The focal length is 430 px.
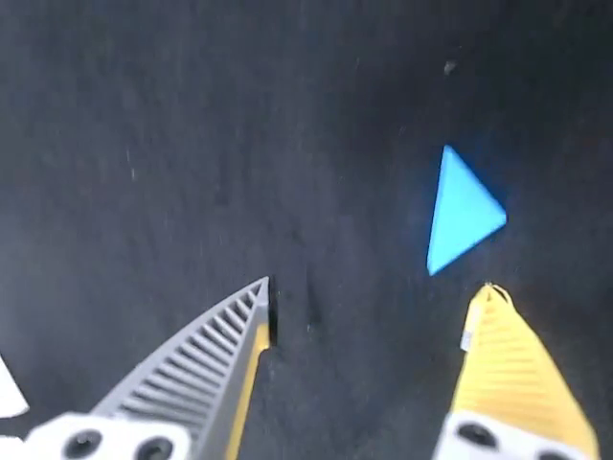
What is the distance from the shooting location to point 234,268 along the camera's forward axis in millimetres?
187

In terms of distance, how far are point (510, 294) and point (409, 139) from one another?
0.073 metres

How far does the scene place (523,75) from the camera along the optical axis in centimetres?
14.8

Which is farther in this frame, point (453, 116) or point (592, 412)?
point (592, 412)

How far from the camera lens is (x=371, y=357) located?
0.189 m

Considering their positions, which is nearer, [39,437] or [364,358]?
[39,437]

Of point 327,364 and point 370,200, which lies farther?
point 327,364

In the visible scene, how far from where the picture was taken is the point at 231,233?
183 millimetres

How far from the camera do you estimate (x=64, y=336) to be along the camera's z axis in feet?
0.702

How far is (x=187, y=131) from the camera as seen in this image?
17.3 cm

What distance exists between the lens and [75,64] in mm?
175

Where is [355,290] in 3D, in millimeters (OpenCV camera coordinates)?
(25, 28, 181)

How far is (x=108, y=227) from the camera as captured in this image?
192mm

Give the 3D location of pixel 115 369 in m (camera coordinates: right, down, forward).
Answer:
(-0.089, 0.072, 0.216)

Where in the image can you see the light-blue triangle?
(462, 214)

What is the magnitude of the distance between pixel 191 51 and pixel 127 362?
0.148 m

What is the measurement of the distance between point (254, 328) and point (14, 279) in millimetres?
159

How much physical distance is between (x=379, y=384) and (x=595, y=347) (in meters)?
0.087

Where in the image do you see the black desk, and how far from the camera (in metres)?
(192,144), 0.174 metres
